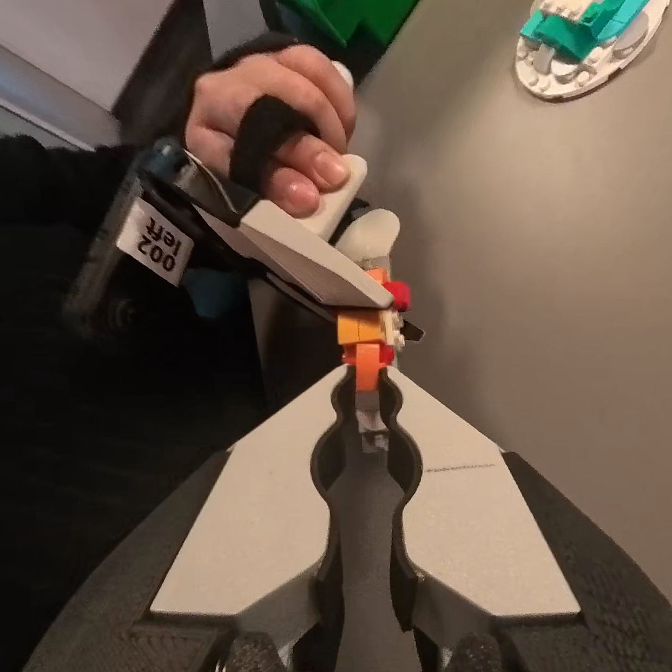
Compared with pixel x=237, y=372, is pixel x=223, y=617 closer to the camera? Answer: yes
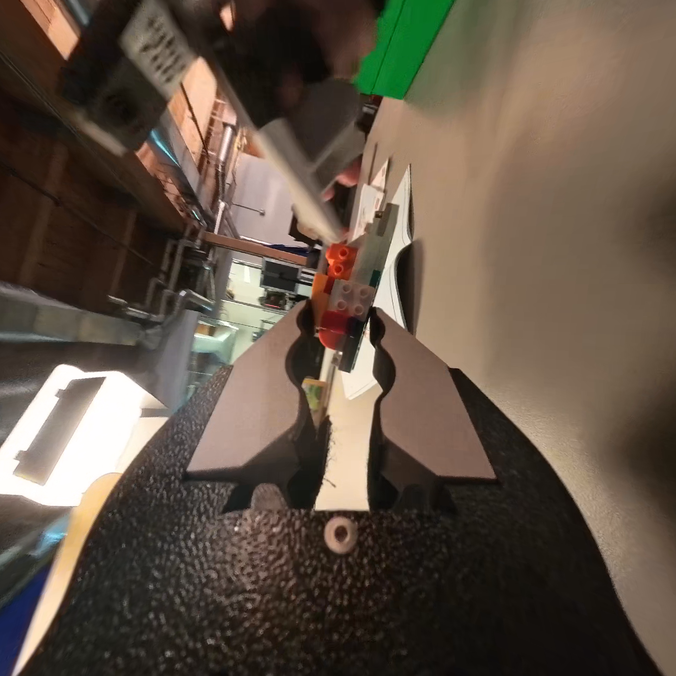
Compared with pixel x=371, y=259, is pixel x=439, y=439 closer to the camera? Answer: yes
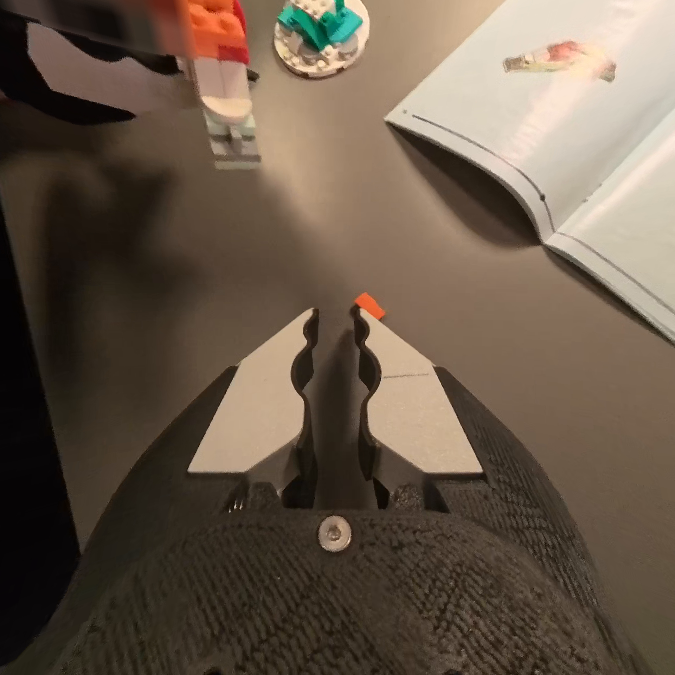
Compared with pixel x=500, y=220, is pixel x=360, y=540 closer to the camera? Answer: yes
